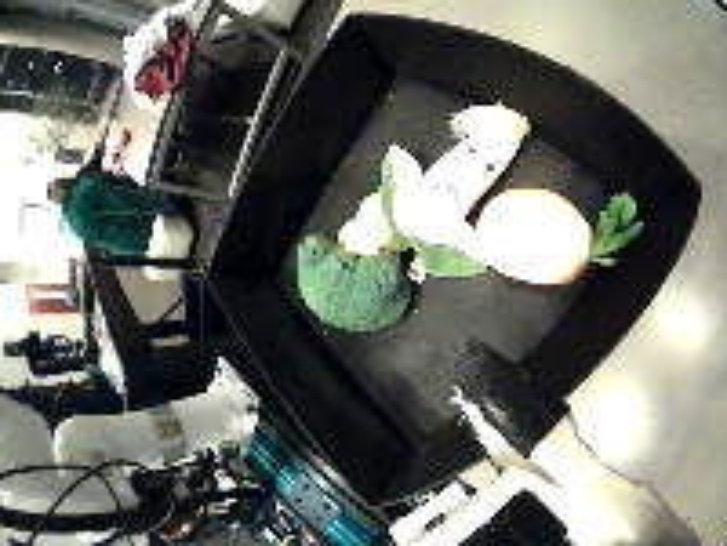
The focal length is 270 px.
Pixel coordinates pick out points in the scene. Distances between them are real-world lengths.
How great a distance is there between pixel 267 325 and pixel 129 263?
1122 millimetres

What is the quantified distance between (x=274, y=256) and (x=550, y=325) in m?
0.403

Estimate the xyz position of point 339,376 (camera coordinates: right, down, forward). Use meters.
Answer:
(-0.032, 0.147, 0.371)

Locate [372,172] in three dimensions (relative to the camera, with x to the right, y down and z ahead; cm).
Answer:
(1.5, -14.2, 37.6)

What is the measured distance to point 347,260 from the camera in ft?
0.999

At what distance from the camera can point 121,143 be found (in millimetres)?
1245

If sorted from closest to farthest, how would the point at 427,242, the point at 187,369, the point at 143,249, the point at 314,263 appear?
the point at 427,242 → the point at 314,263 → the point at 187,369 → the point at 143,249

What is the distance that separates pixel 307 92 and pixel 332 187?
0.151 meters

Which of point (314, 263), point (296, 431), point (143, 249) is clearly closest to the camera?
point (314, 263)

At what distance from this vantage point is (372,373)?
1.226ft

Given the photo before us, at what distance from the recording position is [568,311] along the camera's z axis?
25.6 centimetres

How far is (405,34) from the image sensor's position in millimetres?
236

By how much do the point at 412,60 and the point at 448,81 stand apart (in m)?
0.052

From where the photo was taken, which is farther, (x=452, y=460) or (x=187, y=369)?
(x=187, y=369)

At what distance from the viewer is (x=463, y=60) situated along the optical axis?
0.224 m

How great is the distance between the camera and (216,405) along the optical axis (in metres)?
0.413

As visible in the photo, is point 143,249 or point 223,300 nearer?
point 223,300

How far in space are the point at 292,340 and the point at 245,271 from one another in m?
0.140

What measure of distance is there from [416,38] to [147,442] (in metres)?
0.634

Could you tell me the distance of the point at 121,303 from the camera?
2.179 feet

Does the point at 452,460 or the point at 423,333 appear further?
the point at 423,333

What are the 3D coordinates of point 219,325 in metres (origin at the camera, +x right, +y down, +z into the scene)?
(-0.766, 0.285, 1.326)

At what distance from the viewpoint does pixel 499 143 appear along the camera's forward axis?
0.251 metres
